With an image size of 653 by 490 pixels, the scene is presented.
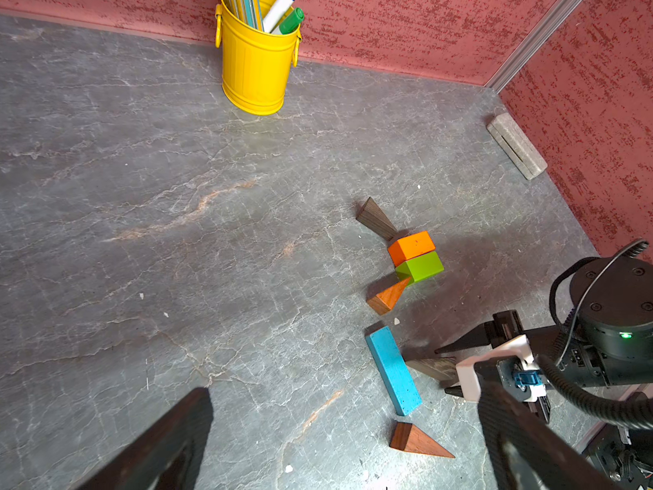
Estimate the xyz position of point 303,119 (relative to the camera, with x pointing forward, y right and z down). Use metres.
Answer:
(0.459, -0.035, -0.195)

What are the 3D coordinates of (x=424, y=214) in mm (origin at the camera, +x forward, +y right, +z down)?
(462, 170, -48)

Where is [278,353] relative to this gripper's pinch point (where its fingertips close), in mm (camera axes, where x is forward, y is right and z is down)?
(206, -58, 60)

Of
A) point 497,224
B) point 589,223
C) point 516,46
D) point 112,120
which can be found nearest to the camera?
point 112,120

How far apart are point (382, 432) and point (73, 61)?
0.56m

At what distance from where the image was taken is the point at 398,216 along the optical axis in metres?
0.44

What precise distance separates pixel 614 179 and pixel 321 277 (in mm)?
738

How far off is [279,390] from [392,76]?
2.021ft

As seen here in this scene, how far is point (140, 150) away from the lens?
34.6 cm

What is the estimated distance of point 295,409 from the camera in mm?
285

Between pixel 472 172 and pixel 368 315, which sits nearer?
pixel 368 315

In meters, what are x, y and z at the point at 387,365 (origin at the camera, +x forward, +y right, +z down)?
(0.319, 0.073, 0.132)

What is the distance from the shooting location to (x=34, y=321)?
0.25 meters

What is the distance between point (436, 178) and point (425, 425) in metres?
0.39

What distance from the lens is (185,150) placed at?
0.36 m

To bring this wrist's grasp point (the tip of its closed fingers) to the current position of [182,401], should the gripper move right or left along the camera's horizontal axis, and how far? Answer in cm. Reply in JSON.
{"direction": "left", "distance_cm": 5.1}

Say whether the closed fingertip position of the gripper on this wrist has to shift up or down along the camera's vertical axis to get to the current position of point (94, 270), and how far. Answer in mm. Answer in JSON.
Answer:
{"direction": "up", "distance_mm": 27}

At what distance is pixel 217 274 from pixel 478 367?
27.2 centimetres

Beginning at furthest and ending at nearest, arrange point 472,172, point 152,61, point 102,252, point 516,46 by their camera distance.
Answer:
point 516,46, point 472,172, point 152,61, point 102,252

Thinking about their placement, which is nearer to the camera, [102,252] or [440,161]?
[102,252]

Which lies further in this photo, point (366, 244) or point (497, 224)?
point (497, 224)

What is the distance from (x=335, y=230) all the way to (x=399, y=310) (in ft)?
0.45

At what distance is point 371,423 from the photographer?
0.991 feet

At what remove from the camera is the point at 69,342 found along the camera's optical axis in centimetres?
25.5

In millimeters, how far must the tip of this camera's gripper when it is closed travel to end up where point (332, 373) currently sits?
232

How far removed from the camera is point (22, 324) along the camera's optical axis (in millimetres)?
251

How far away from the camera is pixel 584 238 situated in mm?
604
